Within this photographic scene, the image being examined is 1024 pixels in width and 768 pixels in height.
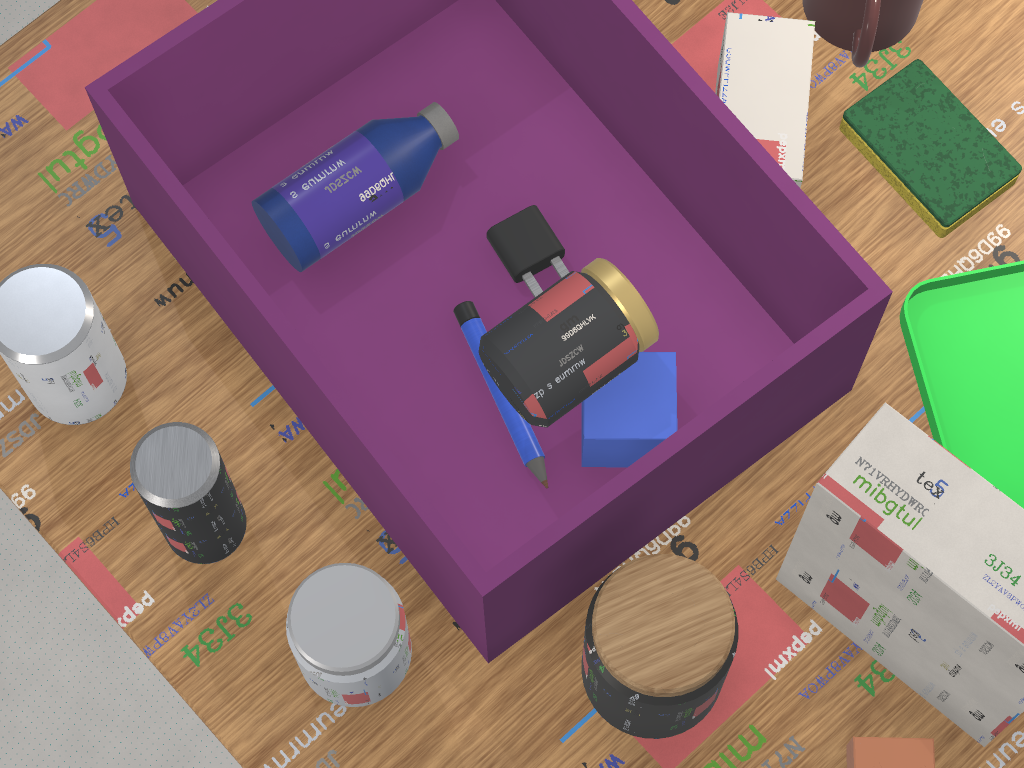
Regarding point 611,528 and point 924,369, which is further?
point 924,369

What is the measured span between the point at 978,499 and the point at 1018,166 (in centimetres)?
35.2

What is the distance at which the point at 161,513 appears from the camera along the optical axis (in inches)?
49.78

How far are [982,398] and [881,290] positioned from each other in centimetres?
19.0

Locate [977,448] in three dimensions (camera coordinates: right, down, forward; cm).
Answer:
(30.2, 4.2, 139.0)

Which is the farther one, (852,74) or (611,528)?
(852,74)

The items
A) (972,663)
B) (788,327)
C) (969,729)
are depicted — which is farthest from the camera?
(788,327)

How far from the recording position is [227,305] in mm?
1358

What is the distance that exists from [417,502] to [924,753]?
35.2 cm

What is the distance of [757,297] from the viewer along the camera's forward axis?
1.421 m

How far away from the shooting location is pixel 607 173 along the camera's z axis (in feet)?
4.786

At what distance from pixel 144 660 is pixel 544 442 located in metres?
1.028

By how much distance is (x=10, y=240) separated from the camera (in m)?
1.449

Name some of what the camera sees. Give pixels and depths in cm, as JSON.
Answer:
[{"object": "sponge", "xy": [930, 148], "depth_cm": 144.0}]

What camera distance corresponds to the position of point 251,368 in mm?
1416

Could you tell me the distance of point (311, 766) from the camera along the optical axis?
52.20 inches

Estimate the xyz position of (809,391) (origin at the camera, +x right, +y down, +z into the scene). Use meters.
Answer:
(0.184, 0.005, 1.321)

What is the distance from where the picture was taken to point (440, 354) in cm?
141.5
